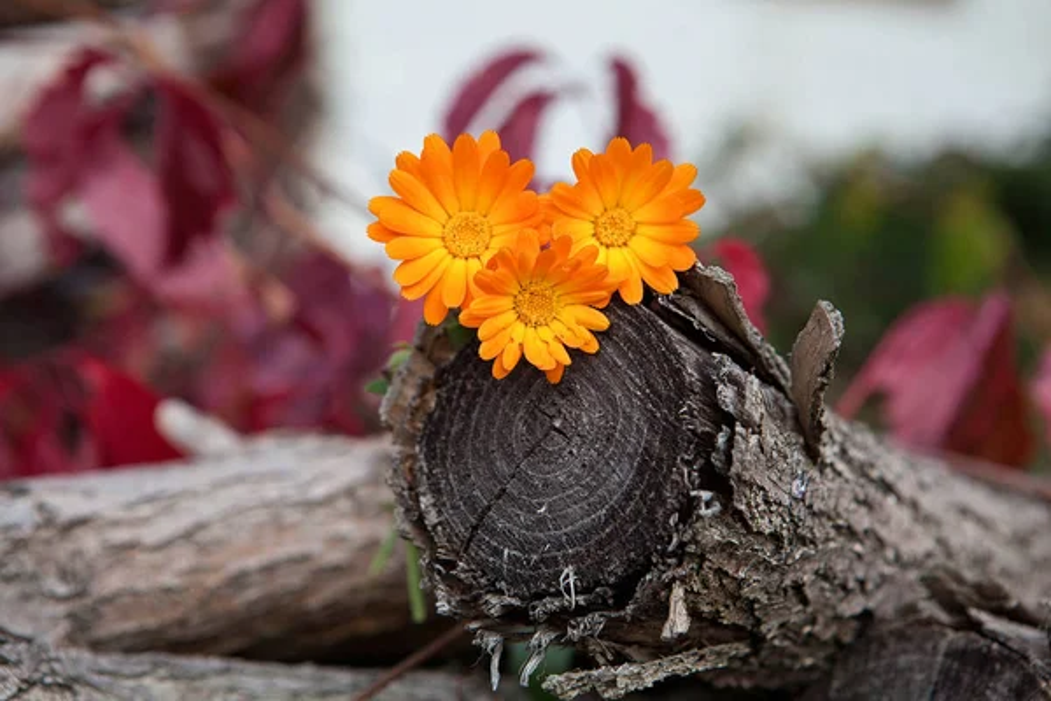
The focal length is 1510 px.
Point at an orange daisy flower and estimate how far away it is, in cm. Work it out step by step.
Location: (451, 216)
Opposite edges: (403, 295), (498, 137)
Size in pixels = sqrt((498 - 403)**2 + (295 - 137)**2) = 184 px
Physical size ~ 5.2 cm
Distance from the camera = focal length * physical size / size in pixels = 1510 * 5.2 / 184 = 42.7 cm
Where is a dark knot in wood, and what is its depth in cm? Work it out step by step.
Location: (561, 461)
Opposite edges: (435, 545), (698, 377)
Size in pixels = sqrt((698 - 435)**2 + (545 - 377)**2) = 312 px
Physical size ~ 9.1 cm
Distance from the camera = focal length * physical size / size in pixels = 1510 * 9.1 / 312 = 44.0 cm
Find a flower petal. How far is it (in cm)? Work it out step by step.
Location: (438, 172)
Opposite edges: (430, 135), (451, 214)
Size in pixels = sqrt((451 - 430)**2 + (214 - 135)**2) = 82 px
Physical size ~ 2.3 cm
Distance from the camera = focal length * physical size / size in pixels = 1510 * 2.3 / 82 = 42.4 cm
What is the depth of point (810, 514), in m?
0.47
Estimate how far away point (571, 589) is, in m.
0.44
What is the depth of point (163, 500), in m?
0.61
